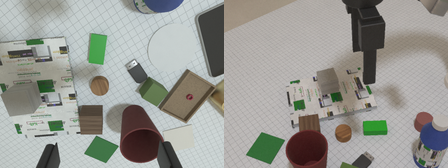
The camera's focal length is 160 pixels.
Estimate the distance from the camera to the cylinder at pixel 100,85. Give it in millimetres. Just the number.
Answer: 348
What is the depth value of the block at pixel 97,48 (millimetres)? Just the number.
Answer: 322
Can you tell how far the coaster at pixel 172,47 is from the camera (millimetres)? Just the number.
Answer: 339
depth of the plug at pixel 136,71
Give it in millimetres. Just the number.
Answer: 350
